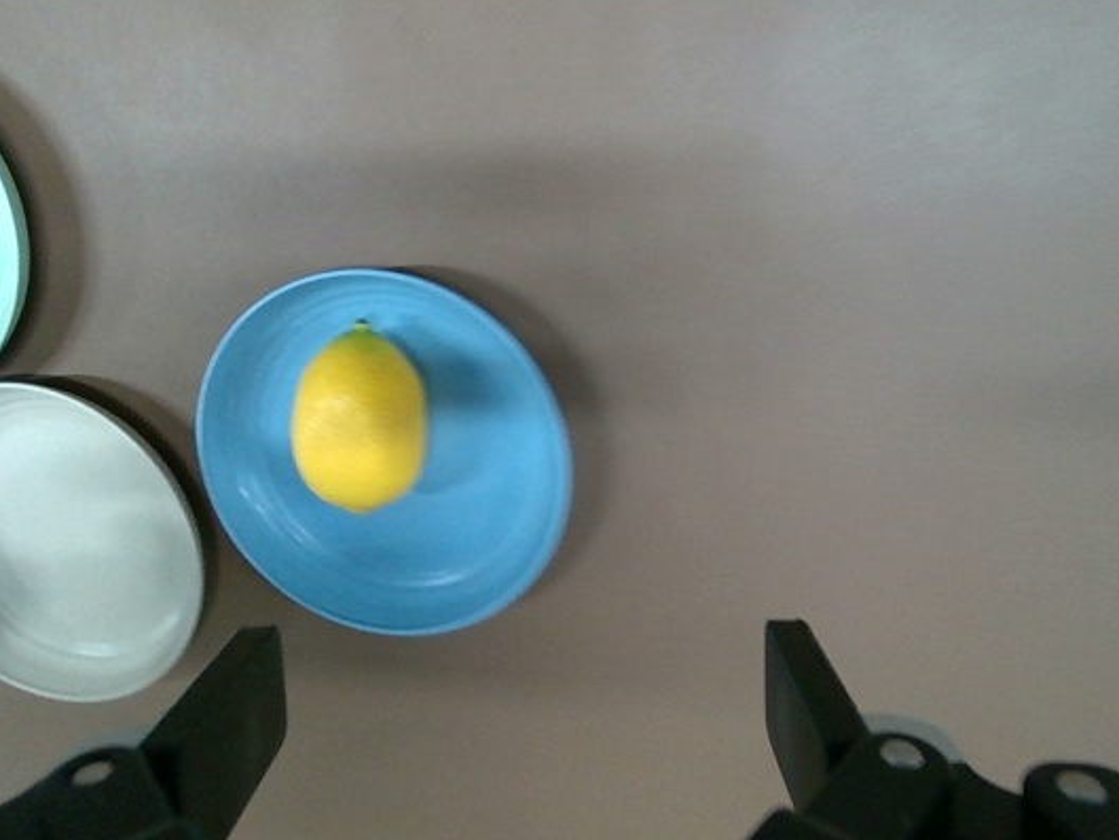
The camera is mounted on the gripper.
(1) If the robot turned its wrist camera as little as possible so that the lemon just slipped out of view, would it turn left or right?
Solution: right
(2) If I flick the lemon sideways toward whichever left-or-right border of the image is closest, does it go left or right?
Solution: left
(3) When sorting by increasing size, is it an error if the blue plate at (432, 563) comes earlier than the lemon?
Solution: yes
